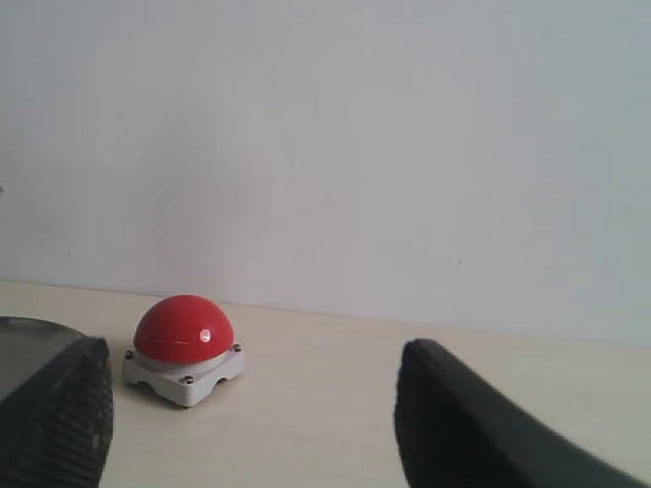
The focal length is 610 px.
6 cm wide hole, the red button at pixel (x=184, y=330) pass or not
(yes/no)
No.
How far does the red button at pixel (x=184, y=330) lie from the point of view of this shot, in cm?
It's 52.6 cm away.
